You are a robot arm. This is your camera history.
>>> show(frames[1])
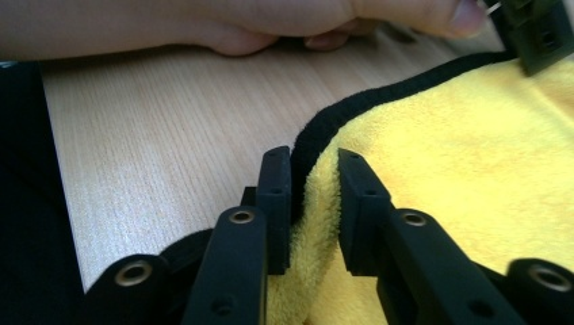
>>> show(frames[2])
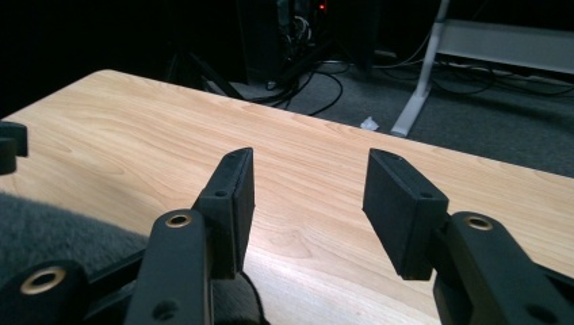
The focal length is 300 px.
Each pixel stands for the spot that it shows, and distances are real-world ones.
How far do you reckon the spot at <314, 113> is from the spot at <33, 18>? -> 111.5 centimeters
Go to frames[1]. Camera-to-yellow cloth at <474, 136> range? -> 13.6 centimeters
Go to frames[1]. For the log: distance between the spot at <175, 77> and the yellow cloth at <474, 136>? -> 15.1 centimeters
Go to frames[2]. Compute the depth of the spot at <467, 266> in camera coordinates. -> 5.7 centimeters
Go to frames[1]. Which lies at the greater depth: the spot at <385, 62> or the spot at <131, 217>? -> The spot at <385, 62>
